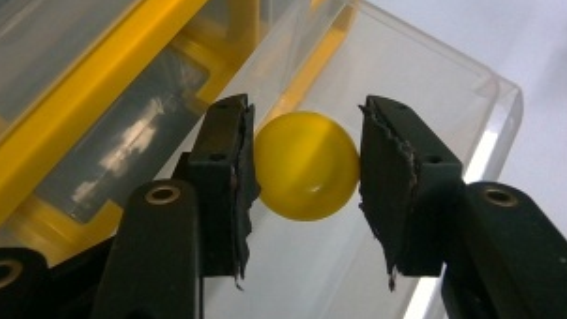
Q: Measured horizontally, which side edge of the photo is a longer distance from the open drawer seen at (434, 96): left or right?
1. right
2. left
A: 2
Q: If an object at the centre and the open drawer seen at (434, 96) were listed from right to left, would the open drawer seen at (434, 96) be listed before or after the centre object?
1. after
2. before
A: 2
